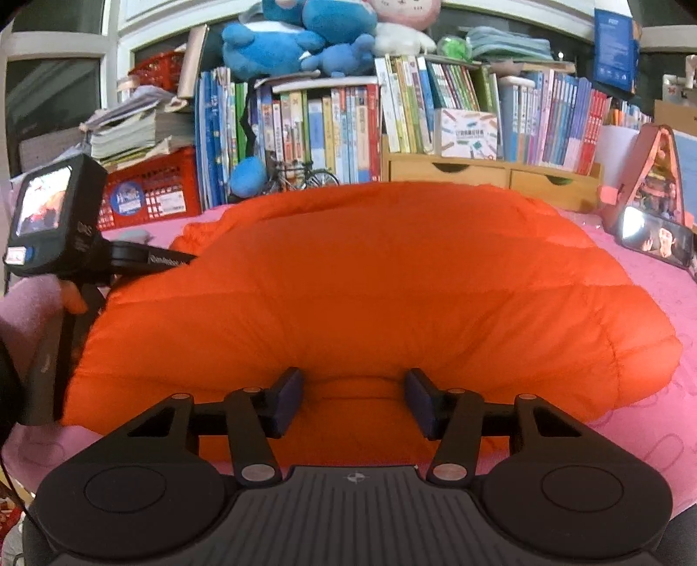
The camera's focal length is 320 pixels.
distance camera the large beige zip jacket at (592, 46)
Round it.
Not in this picture
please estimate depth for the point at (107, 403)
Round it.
About 14 centimetres
